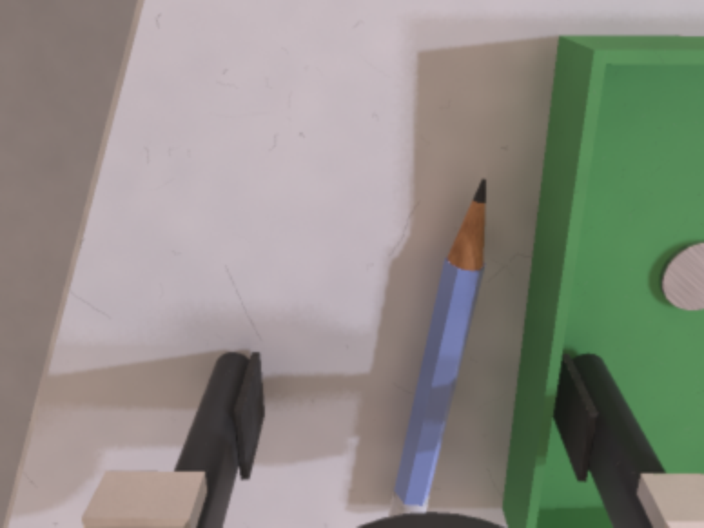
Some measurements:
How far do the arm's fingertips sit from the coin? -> 8.4 cm
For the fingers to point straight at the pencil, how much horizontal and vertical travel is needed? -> right 0.8 cm, up 1.3 cm
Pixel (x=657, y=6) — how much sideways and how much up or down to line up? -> right 5.6 cm, up 10.3 cm
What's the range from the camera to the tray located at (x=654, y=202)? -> 15.4 cm
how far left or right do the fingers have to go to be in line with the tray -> right 6.2 cm
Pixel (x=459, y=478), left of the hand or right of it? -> right
